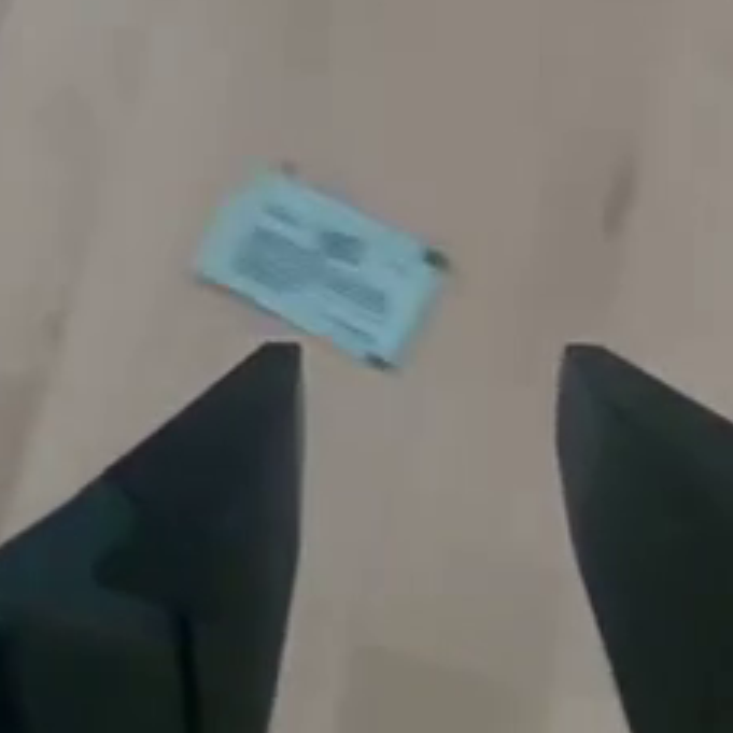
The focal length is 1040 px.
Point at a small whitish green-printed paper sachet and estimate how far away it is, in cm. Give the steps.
Location: (337, 272)
Endpoints: (220, 214), (425, 316)
Size in pixels = sqrt((425 - 220)^2 + (316 - 214)^2) = 229 px
True size: about 6.2 cm
Depth = focal length * true size / size in pixels = 1040 * 6.2 / 229 = 28.2 cm
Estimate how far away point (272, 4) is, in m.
0.301
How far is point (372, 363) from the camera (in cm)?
26.4
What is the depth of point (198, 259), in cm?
27.9
